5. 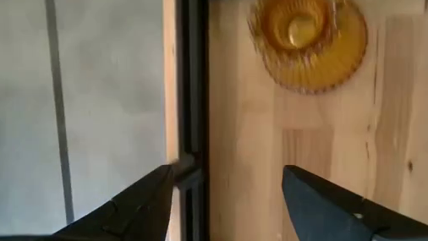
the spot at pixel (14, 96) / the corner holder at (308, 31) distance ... 2015 mm
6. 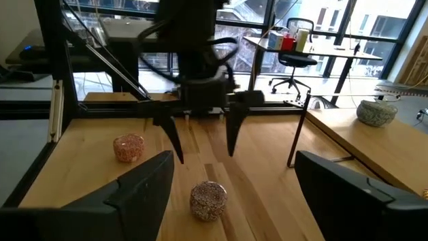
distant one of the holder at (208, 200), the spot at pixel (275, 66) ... the spot at pixel (275, 66)
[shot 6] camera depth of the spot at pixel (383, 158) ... 322 mm
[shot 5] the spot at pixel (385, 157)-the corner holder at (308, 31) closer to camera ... the corner holder at (308, 31)
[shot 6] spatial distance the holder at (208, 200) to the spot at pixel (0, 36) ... 3639 mm
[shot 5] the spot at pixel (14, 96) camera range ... 1667 mm
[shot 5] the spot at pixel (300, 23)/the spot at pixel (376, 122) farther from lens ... the spot at pixel (376, 122)
